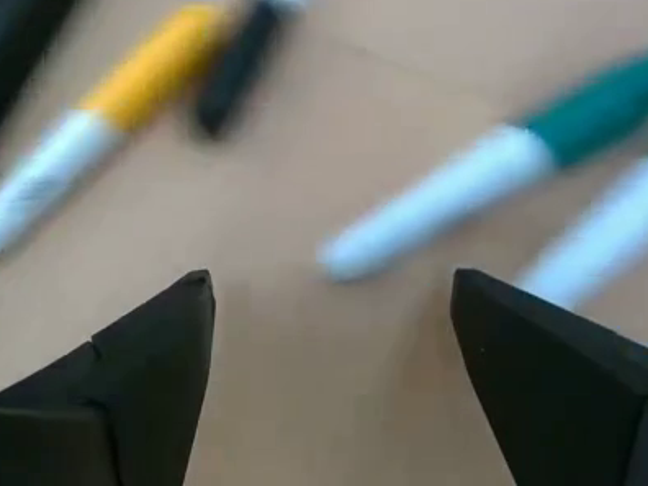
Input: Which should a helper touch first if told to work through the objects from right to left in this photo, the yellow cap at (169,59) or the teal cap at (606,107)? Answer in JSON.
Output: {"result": "the teal cap"}
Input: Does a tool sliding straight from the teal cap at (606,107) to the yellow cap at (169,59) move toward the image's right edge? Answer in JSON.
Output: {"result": "no"}
